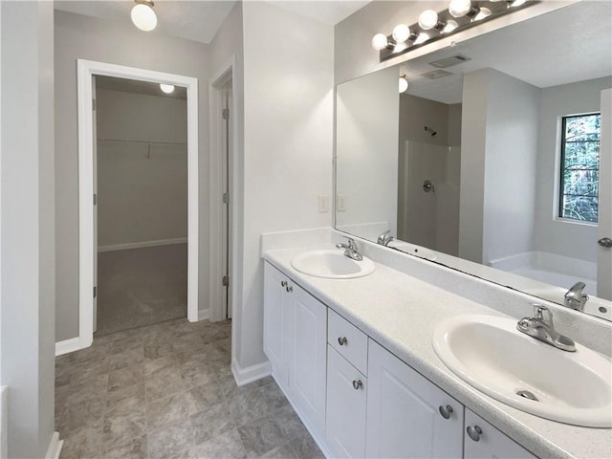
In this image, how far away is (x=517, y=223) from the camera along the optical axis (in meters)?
1.26

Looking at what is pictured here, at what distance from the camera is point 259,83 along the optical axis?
1914mm

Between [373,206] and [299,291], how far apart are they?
77 centimetres

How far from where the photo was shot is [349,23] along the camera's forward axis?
2.03 meters

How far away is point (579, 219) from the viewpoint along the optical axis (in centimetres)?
110

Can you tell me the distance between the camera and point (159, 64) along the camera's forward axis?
8.28 feet

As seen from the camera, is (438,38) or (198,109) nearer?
(438,38)

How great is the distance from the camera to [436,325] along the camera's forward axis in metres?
1.10

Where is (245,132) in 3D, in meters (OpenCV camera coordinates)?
(-0.37, -0.59, 1.90)

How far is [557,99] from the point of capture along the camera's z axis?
112 cm

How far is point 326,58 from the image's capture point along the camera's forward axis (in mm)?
2158

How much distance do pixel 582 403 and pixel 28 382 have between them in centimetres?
194

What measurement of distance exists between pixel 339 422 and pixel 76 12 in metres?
3.07

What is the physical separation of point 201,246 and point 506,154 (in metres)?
2.38

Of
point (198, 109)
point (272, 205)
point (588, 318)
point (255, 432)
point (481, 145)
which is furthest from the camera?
point (198, 109)

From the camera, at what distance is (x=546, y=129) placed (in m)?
1.15

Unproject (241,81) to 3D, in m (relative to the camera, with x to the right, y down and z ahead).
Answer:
(-0.39, -0.90, 1.91)

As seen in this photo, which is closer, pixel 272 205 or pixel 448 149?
pixel 448 149

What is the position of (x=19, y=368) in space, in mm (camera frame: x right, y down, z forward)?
(-1157, 562, 1269)

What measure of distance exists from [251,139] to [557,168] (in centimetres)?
151

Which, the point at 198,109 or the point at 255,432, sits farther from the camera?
the point at 198,109

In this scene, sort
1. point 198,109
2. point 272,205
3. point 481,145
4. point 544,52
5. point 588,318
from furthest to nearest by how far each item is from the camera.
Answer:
point 198,109, point 272,205, point 481,145, point 544,52, point 588,318

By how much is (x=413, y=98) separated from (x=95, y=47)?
2305 millimetres
